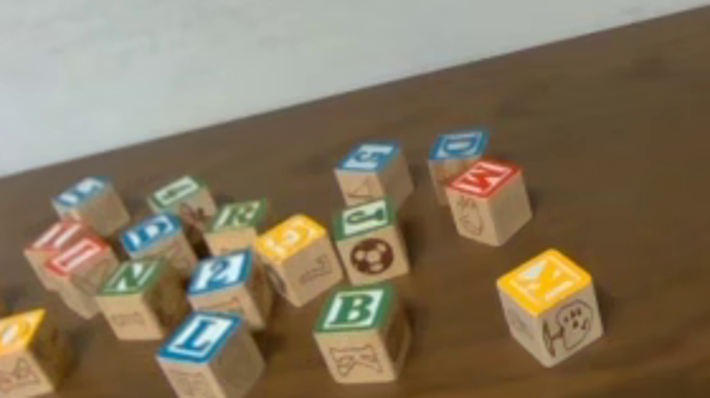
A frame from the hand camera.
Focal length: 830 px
which is deeper the yellow block at [551, 275] or the pale block at [488, 201]
a) the yellow block b) the pale block
b)
Measure the width of the pale block at [488, 201] from the image.
a) 2 centimetres b) 9 centimetres c) 4 centimetres d) 6 centimetres
c)
